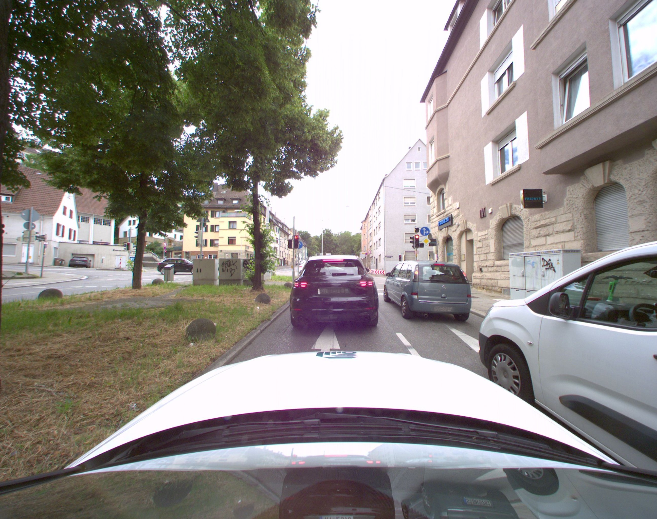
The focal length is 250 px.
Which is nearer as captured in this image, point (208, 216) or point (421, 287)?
point (421, 287)

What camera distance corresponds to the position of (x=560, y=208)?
7.48m

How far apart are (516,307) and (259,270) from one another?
29.6 feet

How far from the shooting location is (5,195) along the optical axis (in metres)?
2.42

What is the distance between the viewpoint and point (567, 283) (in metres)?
2.09

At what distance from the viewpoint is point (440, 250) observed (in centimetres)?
1636

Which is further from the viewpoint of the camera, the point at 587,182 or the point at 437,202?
the point at 437,202

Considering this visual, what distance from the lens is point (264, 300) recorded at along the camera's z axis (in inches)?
310

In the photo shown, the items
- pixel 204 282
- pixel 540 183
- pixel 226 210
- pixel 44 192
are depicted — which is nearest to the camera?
pixel 540 183

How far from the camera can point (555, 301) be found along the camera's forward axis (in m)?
2.10

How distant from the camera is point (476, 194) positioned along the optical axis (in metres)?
12.1

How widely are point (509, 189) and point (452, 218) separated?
4.86 metres

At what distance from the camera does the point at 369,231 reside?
54167 millimetres

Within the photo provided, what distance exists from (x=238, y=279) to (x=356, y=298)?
30.5 feet

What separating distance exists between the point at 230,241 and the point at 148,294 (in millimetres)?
40947

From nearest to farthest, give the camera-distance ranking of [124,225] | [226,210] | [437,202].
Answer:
[437,202], [226,210], [124,225]

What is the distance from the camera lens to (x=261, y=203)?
33.5 ft

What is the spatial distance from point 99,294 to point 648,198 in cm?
1608

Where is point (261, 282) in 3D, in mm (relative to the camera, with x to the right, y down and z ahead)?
(-2986, 994, 10265)

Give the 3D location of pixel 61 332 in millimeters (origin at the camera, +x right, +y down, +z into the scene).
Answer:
(-4363, 1184, 3956)

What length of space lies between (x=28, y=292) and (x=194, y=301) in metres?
8.85

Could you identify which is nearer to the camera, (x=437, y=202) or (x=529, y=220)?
(x=529, y=220)

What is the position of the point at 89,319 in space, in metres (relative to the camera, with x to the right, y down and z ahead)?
(-4.57, 1.14, 4.62)
